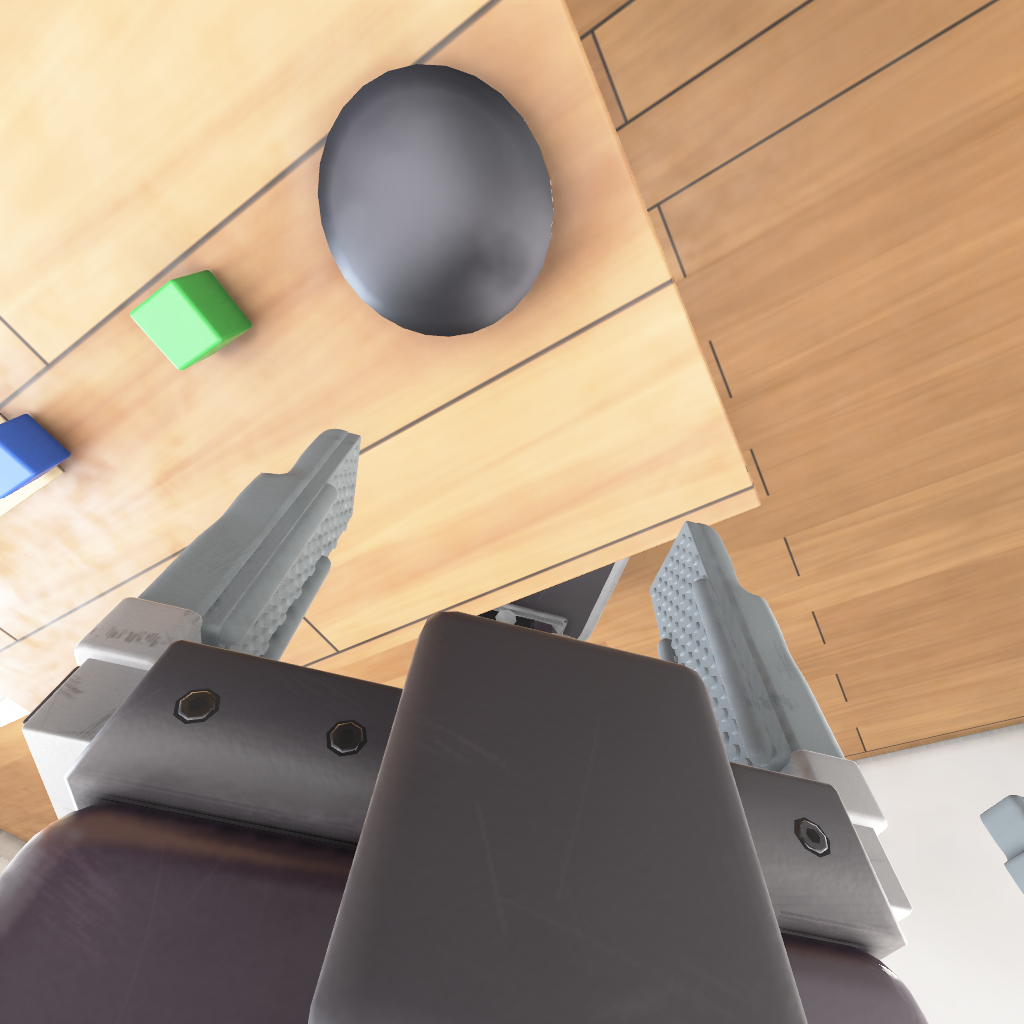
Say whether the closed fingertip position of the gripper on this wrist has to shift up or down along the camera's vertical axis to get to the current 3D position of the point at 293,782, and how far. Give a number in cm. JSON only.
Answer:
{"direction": "down", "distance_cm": 2.8}

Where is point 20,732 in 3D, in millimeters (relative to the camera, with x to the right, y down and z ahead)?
(-1786, 801, 1929)

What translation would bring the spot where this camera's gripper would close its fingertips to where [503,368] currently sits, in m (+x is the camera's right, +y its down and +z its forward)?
(-0.005, -0.073, 0.107)

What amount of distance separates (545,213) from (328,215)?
83 millimetres

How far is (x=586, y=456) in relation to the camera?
0.29 meters

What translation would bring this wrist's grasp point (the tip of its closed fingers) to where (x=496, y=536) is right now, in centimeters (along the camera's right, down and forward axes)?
(-1.0, 1.3, 16.2)

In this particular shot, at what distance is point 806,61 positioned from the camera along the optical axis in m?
0.79

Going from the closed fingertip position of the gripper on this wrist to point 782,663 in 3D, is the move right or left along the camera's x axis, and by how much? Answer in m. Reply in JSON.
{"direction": "right", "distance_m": 0.056}

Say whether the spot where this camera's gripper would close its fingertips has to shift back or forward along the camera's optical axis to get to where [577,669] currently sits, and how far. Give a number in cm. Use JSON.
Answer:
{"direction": "back", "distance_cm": 10.5}

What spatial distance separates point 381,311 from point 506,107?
8.6cm

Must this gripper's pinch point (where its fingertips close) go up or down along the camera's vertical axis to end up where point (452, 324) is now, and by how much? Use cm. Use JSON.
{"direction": "up", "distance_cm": 8.0}

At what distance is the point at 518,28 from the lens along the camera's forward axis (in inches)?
7.72

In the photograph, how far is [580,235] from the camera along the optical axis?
9.09 inches

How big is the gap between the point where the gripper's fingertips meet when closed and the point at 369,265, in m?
0.13

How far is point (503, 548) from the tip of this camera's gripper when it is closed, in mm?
168

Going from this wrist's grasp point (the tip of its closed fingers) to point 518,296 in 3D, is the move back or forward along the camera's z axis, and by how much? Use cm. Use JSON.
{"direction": "forward", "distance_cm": 5.7}

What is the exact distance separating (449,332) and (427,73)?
85 mm

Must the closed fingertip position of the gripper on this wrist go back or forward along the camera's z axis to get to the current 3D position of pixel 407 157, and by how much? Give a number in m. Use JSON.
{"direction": "forward", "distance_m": 0.032}

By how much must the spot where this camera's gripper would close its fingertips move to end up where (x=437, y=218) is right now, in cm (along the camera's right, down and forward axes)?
(-2.9, -11.2, 4.1)

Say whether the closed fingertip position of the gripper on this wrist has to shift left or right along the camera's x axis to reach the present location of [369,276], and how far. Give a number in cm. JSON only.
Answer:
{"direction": "left", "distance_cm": 5.8}
